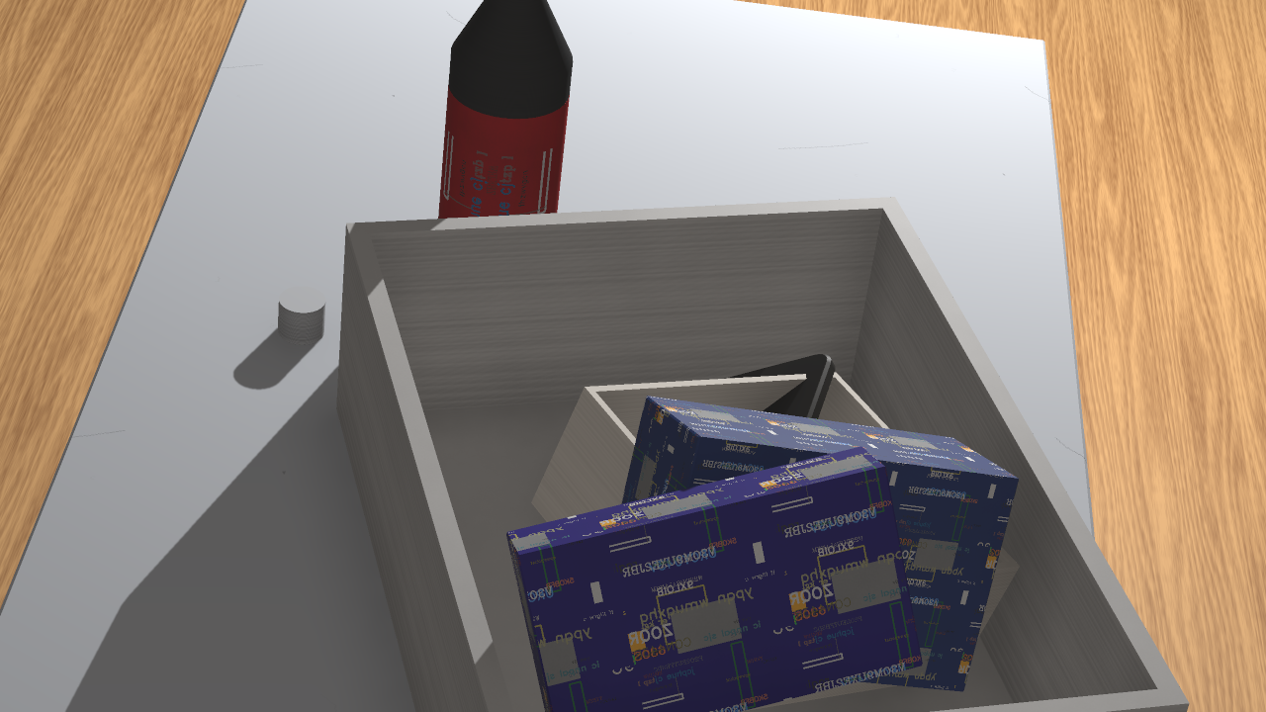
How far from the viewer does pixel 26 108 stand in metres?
2.89

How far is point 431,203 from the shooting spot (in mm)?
1647

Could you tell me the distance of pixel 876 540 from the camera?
1.16 m

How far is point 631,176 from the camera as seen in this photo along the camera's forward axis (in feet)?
5.56

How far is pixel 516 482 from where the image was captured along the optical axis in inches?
56.44

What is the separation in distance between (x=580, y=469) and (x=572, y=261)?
18.1 centimetres

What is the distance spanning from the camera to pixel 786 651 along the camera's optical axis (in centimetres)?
116.2

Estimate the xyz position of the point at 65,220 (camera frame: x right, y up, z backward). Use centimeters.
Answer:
(-56.6, 13.6, -272.5)

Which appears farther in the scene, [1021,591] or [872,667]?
[1021,591]

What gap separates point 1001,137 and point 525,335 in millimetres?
456

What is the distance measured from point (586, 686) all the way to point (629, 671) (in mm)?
19

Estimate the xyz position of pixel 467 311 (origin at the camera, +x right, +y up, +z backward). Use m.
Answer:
(-0.087, 0.024, -1.443)

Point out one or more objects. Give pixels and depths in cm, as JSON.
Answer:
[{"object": "box", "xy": [720, 592], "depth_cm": 115.2}]

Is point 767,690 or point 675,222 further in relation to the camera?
point 675,222

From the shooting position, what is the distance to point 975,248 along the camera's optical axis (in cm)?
167.0

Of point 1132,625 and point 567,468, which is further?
point 567,468

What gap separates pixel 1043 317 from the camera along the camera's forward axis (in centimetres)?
161.6

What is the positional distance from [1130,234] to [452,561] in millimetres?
1834
